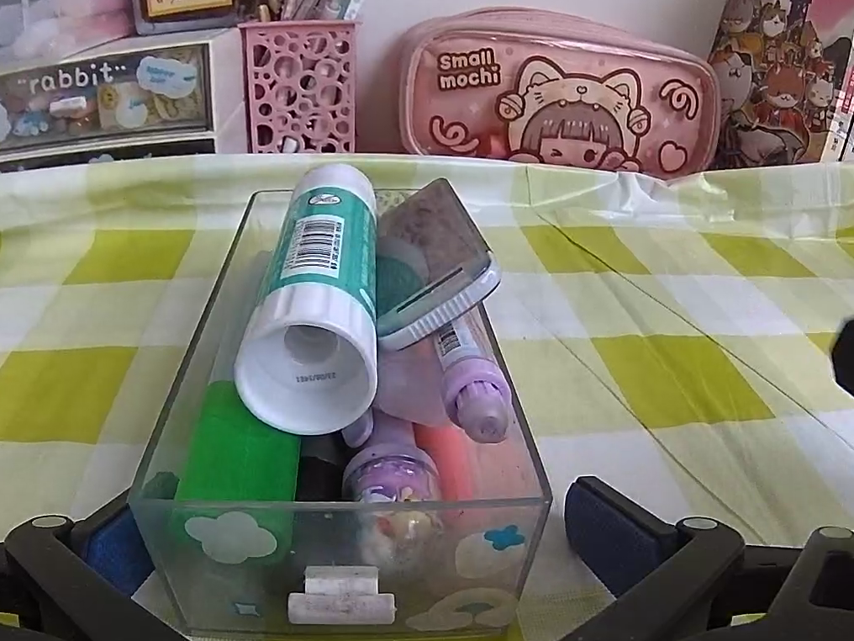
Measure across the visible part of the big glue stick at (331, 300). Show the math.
Real span ~ 2.6 cm
Opposite edges: (259, 300), (376, 300)
Span in the image = 376 - 259 = 117 px
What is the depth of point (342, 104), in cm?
39.0
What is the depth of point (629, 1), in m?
0.415
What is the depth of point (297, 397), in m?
0.132
